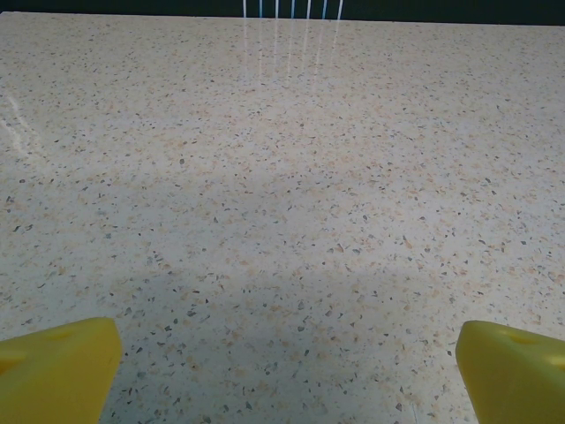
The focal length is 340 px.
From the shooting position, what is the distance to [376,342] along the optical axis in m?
0.16

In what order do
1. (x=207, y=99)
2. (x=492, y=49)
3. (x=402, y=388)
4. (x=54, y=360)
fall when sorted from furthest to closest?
(x=492, y=49)
(x=207, y=99)
(x=402, y=388)
(x=54, y=360)

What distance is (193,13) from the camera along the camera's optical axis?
0.39m

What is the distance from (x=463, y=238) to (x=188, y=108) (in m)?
0.22

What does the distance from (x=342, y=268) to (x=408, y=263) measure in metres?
0.04

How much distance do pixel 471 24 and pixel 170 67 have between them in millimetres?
361

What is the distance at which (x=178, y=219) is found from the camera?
20.3cm

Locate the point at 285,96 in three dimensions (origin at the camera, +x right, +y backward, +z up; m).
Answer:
(0.003, -0.292, 0.097)

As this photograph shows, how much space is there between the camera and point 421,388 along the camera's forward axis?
5.89 inches

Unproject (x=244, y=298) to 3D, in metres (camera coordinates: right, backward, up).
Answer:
(-0.019, -0.173, -0.044)

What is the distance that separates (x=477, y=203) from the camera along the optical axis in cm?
22.3

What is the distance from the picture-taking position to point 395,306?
17.4cm

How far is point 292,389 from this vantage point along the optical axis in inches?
5.78

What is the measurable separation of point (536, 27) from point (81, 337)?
55.3cm

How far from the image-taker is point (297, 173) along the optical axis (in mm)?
233

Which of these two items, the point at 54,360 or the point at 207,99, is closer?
the point at 54,360

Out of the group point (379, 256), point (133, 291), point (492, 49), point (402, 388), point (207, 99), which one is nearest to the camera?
point (402, 388)

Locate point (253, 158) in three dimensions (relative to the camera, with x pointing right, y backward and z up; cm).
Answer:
(-2.0, -24.0, 3.7)

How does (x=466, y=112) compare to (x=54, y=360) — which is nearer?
(x=54, y=360)

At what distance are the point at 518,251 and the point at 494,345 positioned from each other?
0.495 feet

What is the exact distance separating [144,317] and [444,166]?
0.708ft

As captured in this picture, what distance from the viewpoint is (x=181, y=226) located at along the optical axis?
200 millimetres

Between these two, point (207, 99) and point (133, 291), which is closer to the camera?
point (133, 291)
